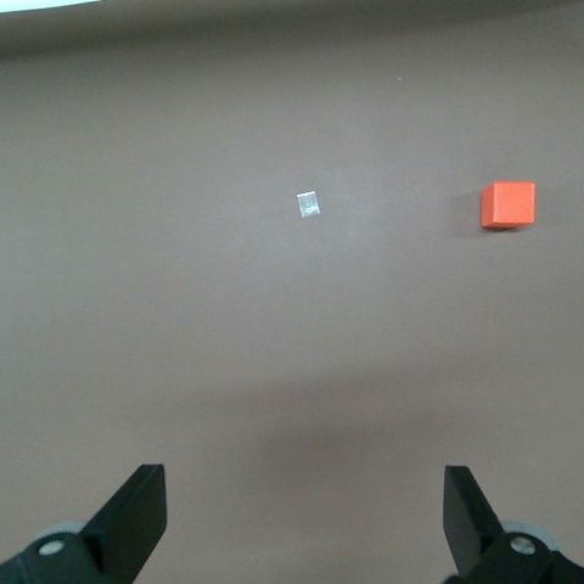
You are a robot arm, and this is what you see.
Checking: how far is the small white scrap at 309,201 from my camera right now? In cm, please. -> Approx. 60.5 cm.
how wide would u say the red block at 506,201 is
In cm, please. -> Approx. 6.0 cm.
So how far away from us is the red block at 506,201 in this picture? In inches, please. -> Approx. 21.9 in.
